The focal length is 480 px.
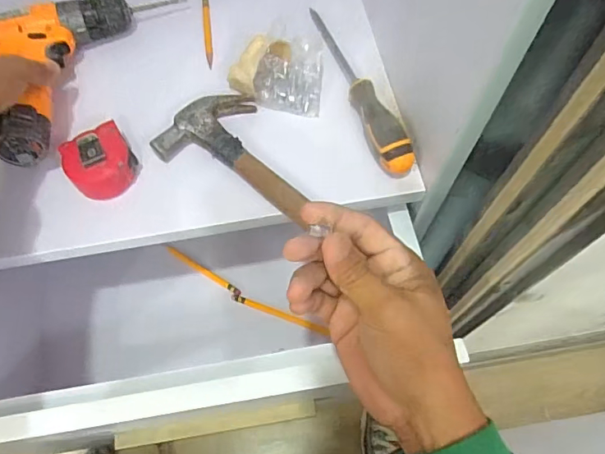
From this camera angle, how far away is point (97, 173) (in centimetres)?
42.9

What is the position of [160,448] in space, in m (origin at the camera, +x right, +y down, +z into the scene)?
(-0.248, 0.387, 0.823)

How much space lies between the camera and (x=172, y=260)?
59.6 centimetres

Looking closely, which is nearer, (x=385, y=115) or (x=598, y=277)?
(x=385, y=115)

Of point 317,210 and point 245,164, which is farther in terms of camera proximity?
point 245,164

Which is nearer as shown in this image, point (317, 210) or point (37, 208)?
point (317, 210)

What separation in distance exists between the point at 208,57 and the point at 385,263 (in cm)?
33.5

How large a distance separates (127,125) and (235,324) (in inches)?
10.21

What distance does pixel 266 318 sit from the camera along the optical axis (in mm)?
571

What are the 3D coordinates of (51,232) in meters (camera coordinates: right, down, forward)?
(-0.241, 0.005, 0.450)

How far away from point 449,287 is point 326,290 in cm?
20.2

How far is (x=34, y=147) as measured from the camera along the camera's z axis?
43.6 cm

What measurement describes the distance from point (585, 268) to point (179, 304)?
20.12 inches

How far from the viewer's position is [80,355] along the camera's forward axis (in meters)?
0.565

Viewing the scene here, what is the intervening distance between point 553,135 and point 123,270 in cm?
48.8

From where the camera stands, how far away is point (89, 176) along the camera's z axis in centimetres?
42.7

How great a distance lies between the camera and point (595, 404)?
2.901ft

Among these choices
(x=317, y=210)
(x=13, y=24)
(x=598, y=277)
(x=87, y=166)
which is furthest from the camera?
(x=598, y=277)

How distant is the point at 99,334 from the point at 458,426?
0.442 metres

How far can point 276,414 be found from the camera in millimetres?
474

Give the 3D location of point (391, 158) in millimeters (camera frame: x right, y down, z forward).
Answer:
(82, -63, 455)

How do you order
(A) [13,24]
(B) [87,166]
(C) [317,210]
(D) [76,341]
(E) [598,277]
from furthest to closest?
(E) [598,277]
(D) [76,341]
(A) [13,24]
(B) [87,166]
(C) [317,210]

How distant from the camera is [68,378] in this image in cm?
55.1
